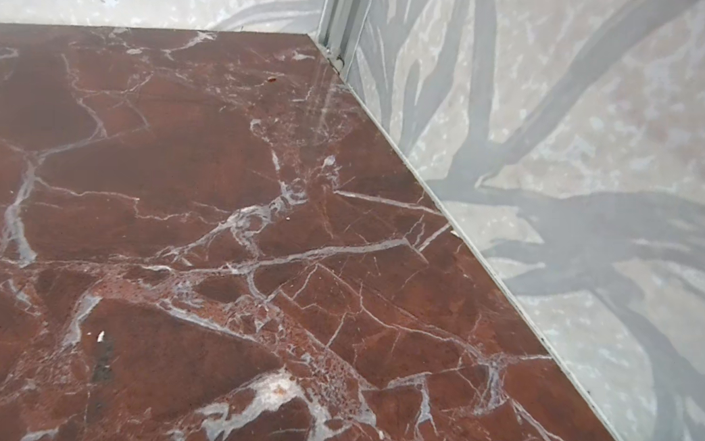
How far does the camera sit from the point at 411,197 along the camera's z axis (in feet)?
1.166

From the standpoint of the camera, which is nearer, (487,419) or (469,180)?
(487,419)

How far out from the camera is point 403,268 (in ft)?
0.984

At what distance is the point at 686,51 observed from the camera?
29.3 cm

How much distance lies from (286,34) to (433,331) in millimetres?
322

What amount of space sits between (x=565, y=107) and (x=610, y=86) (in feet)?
0.096

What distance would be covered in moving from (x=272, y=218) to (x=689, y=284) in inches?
9.88

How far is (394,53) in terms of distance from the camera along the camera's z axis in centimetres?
48.3

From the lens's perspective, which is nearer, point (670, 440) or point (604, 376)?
point (670, 440)

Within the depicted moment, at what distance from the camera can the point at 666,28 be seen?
0.984 feet

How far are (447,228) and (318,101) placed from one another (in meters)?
0.154

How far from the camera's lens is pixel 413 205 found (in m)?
0.348

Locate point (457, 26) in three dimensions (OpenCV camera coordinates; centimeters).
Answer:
(8.2, -14.5, 42.0)

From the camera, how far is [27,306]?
7.77 inches

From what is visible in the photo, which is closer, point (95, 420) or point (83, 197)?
point (95, 420)

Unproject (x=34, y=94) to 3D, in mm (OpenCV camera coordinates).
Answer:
(-215, -79, 298)

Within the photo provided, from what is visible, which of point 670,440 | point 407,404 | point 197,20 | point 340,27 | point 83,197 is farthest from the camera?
point 340,27

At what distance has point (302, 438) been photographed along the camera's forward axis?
19.9 cm

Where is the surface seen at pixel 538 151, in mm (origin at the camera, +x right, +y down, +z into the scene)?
(133, -43, 366)

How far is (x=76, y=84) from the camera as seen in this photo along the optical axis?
319 millimetres

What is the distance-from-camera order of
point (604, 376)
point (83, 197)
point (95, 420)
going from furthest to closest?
point (604, 376)
point (83, 197)
point (95, 420)

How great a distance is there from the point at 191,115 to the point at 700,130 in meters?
0.313

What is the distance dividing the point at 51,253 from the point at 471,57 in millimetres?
342
